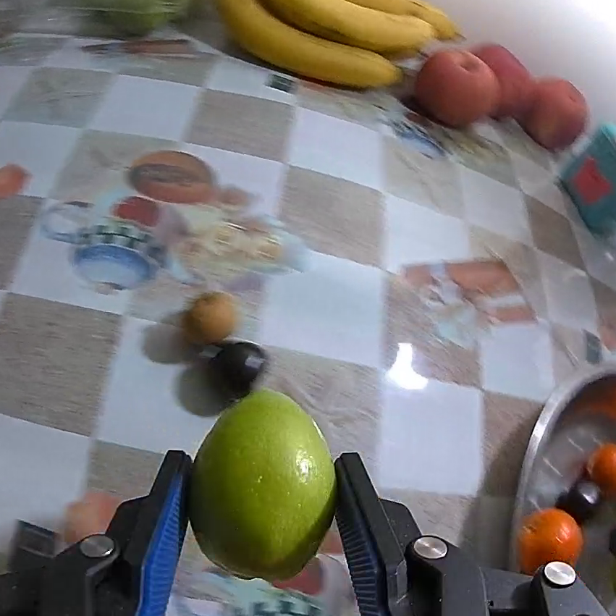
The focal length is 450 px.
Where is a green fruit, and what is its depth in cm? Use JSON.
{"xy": [263, 467], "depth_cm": 10.0}
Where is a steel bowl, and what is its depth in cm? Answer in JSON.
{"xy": [609, 402], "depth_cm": 23.7}
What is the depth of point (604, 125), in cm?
27.4
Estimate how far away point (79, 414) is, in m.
0.19
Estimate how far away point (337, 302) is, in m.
0.24
